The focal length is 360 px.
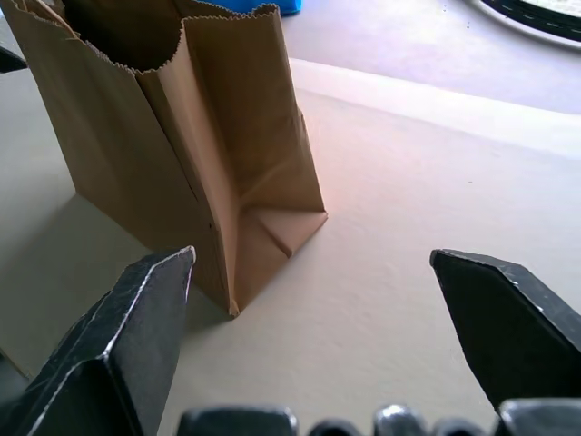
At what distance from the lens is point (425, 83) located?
0.342 m

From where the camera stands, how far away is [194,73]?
6.26 inches

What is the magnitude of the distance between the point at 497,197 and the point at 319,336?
0.494ft

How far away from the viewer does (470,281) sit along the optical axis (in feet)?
0.279

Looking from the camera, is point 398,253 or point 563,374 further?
point 398,253

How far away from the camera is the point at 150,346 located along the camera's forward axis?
0.070 metres

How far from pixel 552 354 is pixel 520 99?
31.8 cm

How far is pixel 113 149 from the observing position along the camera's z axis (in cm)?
18.1

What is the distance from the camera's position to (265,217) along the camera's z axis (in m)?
0.231

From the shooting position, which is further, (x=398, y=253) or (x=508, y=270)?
(x=398, y=253)

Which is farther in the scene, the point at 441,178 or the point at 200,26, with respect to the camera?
the point at 441,178

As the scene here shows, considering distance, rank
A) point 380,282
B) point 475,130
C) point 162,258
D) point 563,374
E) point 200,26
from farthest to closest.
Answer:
point 475,130, point 380,282, point 200,26, point 162,258, point 563,374

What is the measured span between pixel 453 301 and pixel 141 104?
0.131 meters

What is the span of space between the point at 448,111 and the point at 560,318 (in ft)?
0.893

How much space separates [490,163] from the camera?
0.833 feet

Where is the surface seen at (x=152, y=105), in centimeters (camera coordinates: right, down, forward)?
(-5.3, -4.5, 14.2)

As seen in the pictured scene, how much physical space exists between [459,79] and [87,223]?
13.74 inches

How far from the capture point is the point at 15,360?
198 millimetres

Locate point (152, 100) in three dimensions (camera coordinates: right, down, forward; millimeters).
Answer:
(-52, -46, 139)

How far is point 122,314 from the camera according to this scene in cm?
6.4

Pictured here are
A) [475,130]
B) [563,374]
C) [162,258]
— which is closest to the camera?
[563,374]

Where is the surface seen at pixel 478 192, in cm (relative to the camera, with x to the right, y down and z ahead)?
(12.9, -1.8, 23.8)

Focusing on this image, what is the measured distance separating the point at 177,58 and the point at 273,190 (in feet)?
0.328
